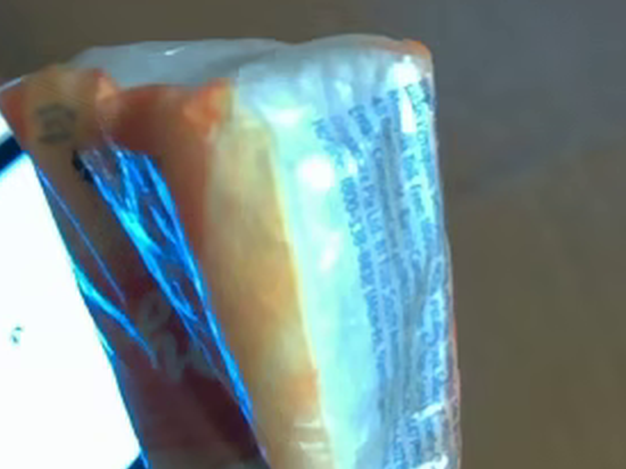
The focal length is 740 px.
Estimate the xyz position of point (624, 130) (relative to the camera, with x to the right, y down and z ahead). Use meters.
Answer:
(0.085, -0.028, 0.194)

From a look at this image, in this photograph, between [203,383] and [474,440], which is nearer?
[203,383]

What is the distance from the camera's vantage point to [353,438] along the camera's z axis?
2.73 inches

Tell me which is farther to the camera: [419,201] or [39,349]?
[39,349]

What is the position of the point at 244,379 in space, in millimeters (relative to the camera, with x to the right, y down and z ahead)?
(-6, 13, 66)

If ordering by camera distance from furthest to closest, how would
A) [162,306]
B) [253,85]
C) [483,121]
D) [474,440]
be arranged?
[474,440]
[483,121]
[162,306]
[253,85]

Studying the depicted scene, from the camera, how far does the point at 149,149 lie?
0.209 feet

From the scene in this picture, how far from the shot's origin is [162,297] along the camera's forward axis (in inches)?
3.19

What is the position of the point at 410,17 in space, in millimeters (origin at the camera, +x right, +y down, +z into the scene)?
(28, -61, 207)

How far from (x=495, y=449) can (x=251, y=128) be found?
23.3 centimetres

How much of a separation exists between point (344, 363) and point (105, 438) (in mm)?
104

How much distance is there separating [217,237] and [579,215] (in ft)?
0.565

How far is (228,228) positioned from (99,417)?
109 mm

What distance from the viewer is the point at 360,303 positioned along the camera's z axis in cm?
6.9

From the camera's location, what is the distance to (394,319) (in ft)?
0.244

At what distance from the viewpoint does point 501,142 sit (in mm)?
211

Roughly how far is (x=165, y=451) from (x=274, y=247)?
4.4 cm

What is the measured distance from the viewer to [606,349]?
0.225 m

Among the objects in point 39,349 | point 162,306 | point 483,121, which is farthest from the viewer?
point 483,121

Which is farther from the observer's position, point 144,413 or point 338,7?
point 338,7

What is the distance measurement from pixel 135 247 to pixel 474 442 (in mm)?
217

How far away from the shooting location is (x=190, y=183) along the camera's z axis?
6.1cm

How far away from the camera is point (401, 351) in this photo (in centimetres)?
7.6
